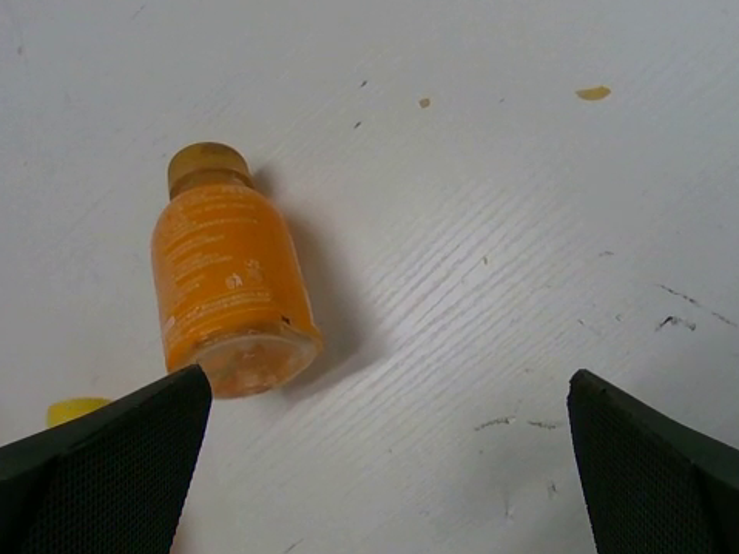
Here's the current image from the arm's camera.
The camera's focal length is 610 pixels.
please estimate depth for the point at 70,411
I need it in centimetres.
30
what is distance between the point at 357,230 and the orange-filled bottle @ 227,284
I need it in centimetres. If it isn't there, say none.
8
